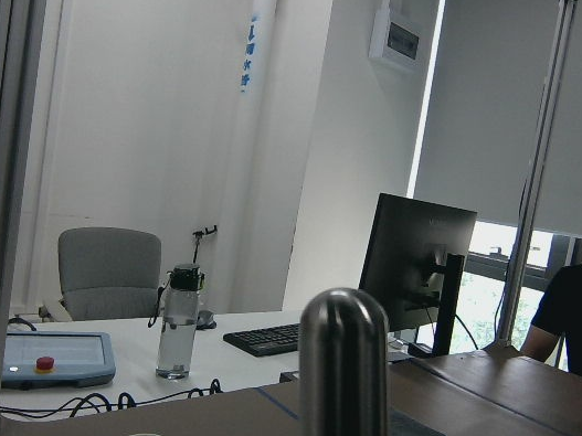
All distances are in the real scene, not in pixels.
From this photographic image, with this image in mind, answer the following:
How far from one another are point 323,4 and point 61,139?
138.8cm

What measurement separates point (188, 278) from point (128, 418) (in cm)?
41.4

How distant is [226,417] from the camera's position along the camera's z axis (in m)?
0.702

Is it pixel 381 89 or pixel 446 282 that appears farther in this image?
pixel 381 89

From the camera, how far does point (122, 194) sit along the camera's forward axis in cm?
267.3

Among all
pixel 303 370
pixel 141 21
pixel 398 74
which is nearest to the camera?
pixel 303 370

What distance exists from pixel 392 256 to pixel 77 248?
4.697 feet

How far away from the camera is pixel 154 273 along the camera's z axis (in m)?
2.320

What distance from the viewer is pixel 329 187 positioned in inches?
103.23

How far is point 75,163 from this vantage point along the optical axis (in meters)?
2.504

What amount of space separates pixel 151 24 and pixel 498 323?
220.8cm

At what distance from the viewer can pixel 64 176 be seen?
8.139 feet

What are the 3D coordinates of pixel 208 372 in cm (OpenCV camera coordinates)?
(-18.1, 33.8, 111.7)

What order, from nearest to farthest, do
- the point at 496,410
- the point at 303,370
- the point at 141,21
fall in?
the point at 303,370 → the point at 496,410 → the point at 141,21

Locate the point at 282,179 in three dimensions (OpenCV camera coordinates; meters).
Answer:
(-0.044, -0.194, 2.591)

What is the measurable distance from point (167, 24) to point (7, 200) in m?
2.396

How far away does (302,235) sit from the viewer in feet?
8.339

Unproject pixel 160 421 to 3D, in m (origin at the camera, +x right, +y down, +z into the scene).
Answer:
(-0.169, 0.264, 0.663)

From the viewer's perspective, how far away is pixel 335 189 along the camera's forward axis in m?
2.649

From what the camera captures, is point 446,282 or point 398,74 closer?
point 446,282

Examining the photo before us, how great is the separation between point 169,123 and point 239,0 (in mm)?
816

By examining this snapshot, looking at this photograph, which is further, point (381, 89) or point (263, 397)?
point (381, 89)

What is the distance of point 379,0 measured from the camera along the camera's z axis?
2.660m
